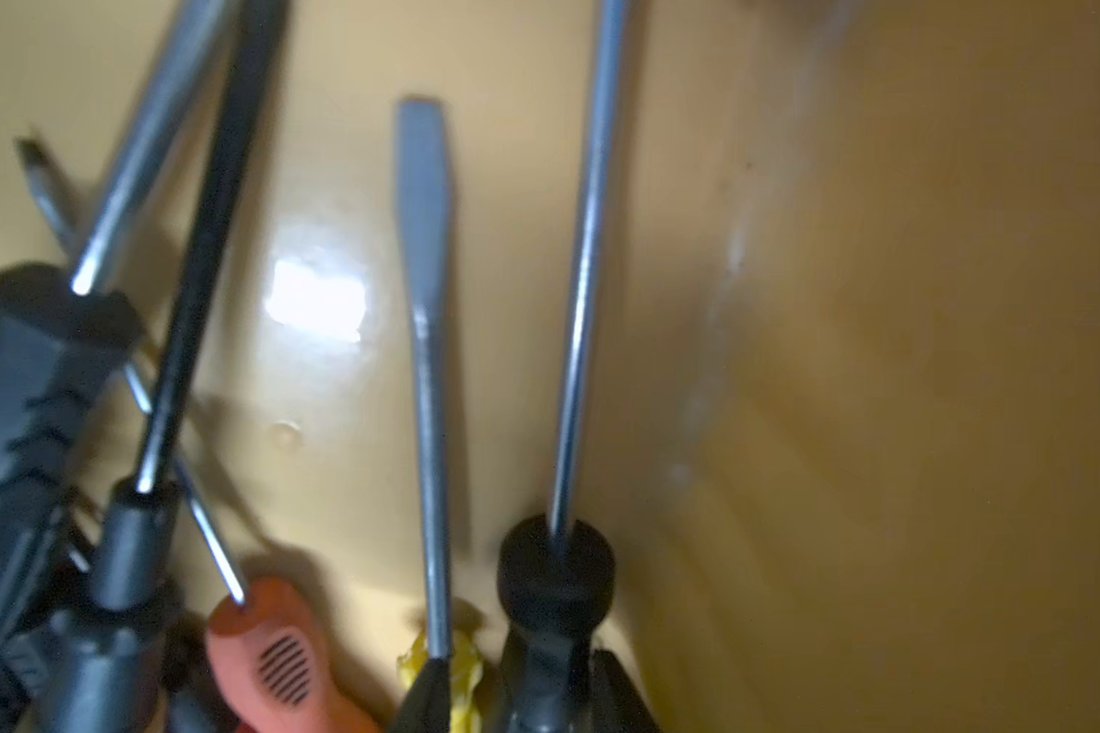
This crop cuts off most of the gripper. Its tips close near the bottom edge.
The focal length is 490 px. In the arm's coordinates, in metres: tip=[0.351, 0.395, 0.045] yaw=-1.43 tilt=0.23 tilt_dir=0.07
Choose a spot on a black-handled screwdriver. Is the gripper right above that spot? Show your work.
Black-handled screwdriver: pixel (551, 570)
Going straight down, the gripper lands at: (511, 701)
Offset right in the picture ≈ 0.008 m
Offset up in the picture ≈ 0.026 m
Picture right, in the arm's axes = (cos(yaw), sin(yaw)) = (cos(-1.43), sin(-1.43)) = (0.140, -0.990)
Picture up, in the arm's axes = (-sin(yaw), cos(yaw)) = (0.990, 0.140)
Move = offset right × picture right + offset up × picture up = 0.008 × (0.140, -0.990) + 0.026 × (0.990, 0.140) = (0.027, -0.004) m
Target = tip + move = (0.351, 0.395) + (0.027, -0.004) = (0.378, 0.391) m
Distance to move = √(0.027² + (-0.004)²) = 0.027 m
Lined up (within 0.02 m)? 0.027 ≥ 0.02, so no
